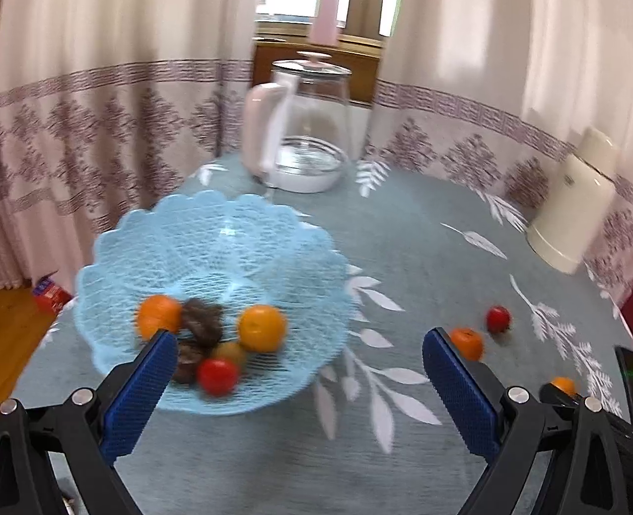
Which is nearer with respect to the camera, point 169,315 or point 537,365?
point 169,315

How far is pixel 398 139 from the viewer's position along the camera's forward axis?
578 millimetres

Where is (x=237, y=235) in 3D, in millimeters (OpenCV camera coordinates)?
(-80, -22, 301)

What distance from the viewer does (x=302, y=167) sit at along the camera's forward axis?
1.476 feet

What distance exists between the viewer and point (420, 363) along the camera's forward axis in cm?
25.0

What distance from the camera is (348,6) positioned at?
563 mm

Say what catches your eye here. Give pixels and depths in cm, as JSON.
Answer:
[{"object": "blue lattice basket", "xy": [222, 244], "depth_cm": 29.8}]

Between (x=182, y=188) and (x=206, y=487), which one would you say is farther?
(x=182, y=188)

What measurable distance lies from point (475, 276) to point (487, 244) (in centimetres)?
9.6

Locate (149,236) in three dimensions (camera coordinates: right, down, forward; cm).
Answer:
(-15.7, -1.8, 25.7)

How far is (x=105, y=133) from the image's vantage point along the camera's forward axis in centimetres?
58.7

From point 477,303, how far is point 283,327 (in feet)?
0.758

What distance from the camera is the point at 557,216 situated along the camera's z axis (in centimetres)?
39.5

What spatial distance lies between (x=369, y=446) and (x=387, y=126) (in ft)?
1.778

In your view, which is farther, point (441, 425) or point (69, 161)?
point (69, 161)

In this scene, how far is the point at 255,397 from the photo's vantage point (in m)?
0.171

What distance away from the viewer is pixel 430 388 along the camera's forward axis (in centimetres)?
23.1

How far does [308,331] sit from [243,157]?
264mm
